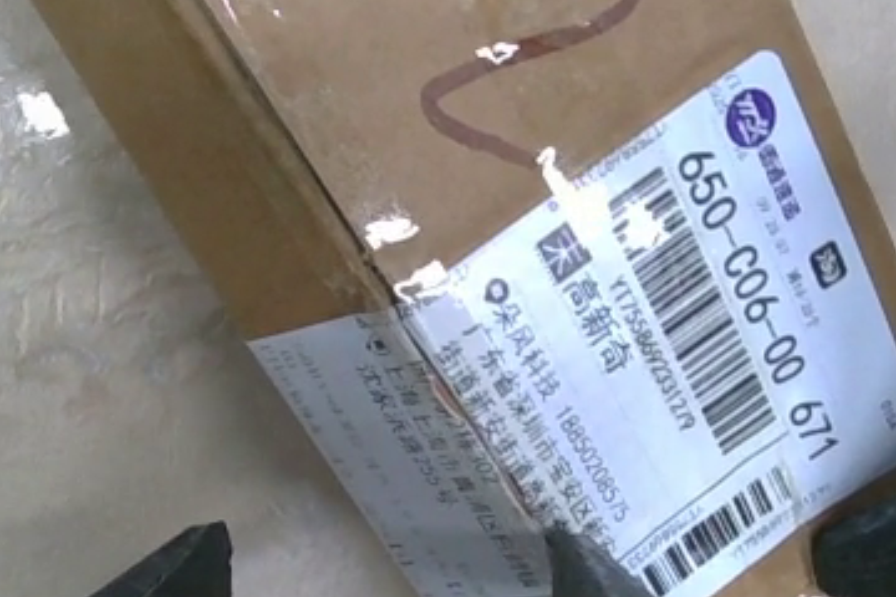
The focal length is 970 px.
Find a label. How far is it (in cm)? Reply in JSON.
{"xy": [668, 359], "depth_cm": 14.0}
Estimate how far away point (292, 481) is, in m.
0.20
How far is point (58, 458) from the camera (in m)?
0.18
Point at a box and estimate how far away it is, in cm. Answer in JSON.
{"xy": [454, 68], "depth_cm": 11.9}
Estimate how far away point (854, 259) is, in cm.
14.7
